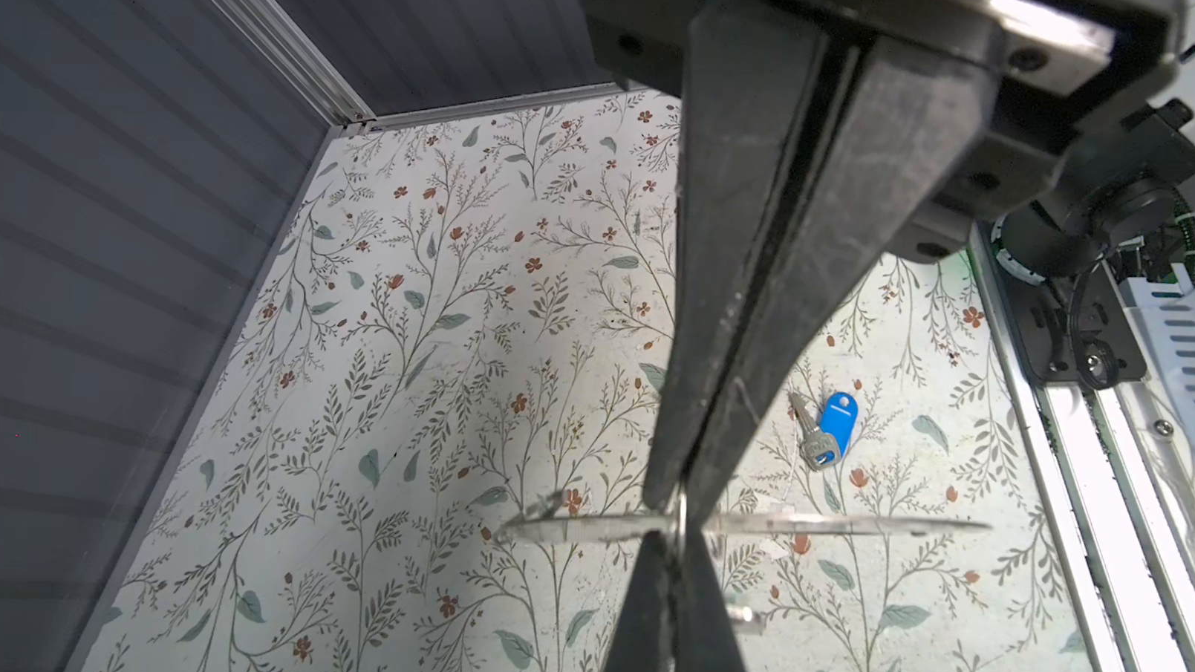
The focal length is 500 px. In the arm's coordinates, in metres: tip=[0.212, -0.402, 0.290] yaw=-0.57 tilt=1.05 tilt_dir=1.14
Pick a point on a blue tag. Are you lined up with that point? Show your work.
Blue tag: at (840, 412)
Going straight down, the gripper lands at: (767, 600)
Gap right in the picture: about 0.064 m
Gap up in the picture: about 0.104 m
Picture right, in the arm's axes = (cos(yaw), sin(yaw)) = (cos(-0.57), sin(-0.57)) = (0.842, -0.540)
Picture up, in the arm's axes = (-sin(yaw), cos(yaw)) = (0.540, 0.842)
Move = gap right * picture right + gap up * picture up = 0.064 * (0.842, -0.540) + 0.104 * (0.540, 0.842) = (0.110, 0.053) m
Target = tip + move = (0.212, -0.402) + (0.110, 0.053) = (0.322, -0.349) m
Length of the move = sqrt(0.110^2 + 0.053^2) = 0.122 m
Lined up (within 0.02 m)? 0.122 >= 0.02, so no
